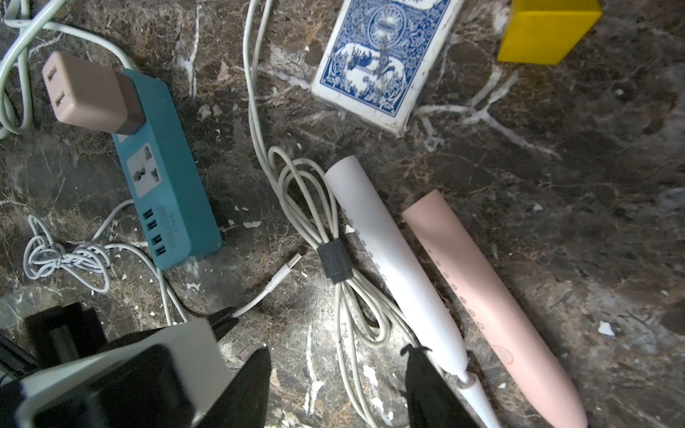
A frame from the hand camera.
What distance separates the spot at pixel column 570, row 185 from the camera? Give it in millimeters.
Around 140 millimeters.
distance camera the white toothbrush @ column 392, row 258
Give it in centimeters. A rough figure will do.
About 15 centimeters from the camera.
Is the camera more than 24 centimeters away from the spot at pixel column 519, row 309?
No
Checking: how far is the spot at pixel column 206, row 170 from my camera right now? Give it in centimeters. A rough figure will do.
Around 23 centimeters.
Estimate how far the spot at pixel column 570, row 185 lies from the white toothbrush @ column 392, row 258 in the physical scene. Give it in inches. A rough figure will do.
Just about 4 inches.
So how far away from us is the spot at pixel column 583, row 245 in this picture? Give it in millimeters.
Depth: 140 millimeters.
